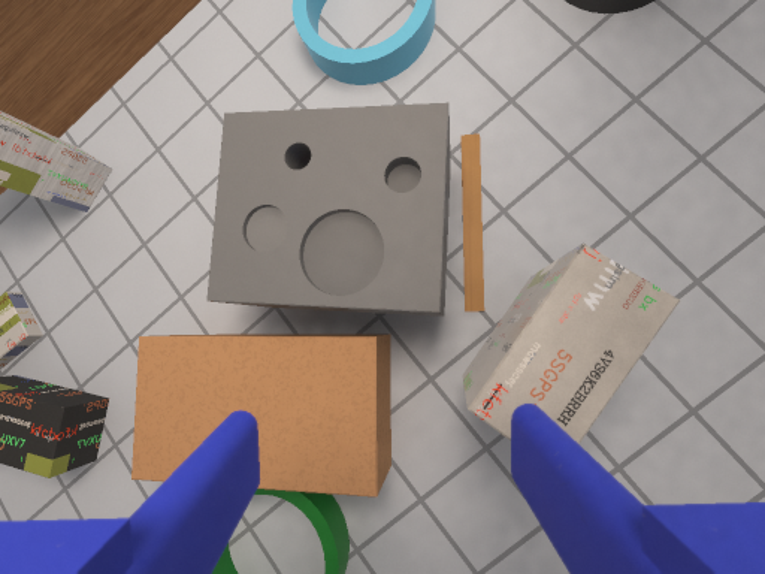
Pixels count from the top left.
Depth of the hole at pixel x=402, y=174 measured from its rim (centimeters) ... 0.9 cm
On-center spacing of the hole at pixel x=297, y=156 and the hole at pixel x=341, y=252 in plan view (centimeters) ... 5.4 cm
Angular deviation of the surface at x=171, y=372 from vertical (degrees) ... 90 degrees
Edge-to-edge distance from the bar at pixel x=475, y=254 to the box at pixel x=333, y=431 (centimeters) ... 5.0 cm
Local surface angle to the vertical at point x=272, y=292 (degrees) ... 90 degrees
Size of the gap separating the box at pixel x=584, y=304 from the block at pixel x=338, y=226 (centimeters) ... 3.0 cm
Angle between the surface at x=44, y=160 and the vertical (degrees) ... 0 degrees
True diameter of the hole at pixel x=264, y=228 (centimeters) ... 2.4 cm
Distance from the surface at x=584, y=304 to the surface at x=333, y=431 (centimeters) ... 13.9 cm
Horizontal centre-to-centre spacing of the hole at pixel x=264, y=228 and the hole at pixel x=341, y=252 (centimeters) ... 4.2 cm
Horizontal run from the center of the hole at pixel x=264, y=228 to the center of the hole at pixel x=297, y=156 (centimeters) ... 4.0 cm
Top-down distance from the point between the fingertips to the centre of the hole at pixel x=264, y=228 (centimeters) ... 10.9 cm
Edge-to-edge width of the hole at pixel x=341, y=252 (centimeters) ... 4.2 cm
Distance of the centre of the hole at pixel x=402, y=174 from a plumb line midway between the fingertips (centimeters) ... 10.2 cm
